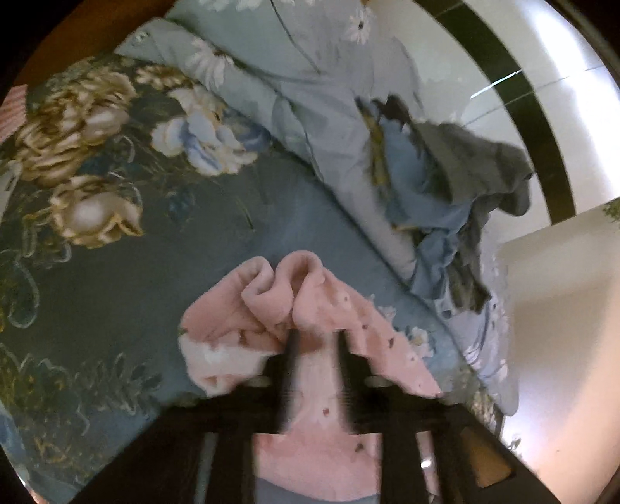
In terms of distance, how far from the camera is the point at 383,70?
59.6 centimetres

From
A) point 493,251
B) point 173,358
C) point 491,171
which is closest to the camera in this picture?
point 173,358

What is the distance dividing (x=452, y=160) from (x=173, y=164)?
1.284 ft

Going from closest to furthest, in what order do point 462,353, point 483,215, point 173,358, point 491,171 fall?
point 173,358, point 491,171, point 483,215, point 462,353

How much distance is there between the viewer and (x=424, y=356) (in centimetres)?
43.1

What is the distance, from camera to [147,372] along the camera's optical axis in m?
0.168

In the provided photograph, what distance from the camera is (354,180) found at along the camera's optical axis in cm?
34.8

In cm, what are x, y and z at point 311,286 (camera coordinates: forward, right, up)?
(26.8, -0.2, -2.0)

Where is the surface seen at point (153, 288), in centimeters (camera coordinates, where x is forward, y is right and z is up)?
(19.7, -15.8, -2.0)

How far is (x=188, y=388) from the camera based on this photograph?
0.189 m

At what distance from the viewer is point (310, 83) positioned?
28.6 centimetres

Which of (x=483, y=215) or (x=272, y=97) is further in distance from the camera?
(x=483, y=215)

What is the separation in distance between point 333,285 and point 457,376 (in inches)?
19.73

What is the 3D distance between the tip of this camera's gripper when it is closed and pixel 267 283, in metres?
0.122

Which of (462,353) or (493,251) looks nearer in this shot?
(462,353)

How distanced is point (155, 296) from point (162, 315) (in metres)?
0.021

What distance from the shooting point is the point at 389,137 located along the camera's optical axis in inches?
13.15

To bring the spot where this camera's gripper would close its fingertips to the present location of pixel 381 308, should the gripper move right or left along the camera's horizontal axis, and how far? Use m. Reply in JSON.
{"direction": "right", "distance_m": 0.118}

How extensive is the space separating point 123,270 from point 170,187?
0.112 m

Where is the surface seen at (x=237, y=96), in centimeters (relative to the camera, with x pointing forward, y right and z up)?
(29.0, -12.0, 27.3)

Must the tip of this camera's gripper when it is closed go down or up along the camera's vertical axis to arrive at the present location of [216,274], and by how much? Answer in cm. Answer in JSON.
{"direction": "up", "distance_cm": 2.9}

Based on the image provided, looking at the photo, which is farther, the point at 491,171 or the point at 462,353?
the point at 462,353

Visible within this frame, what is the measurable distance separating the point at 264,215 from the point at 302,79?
8.98 inches

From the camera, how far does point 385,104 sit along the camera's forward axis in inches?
17.45

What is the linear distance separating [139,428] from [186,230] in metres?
0.218

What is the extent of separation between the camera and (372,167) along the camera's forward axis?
1.191ft

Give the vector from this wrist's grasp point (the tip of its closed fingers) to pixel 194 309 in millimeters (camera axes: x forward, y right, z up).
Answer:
(75, -113, -4)
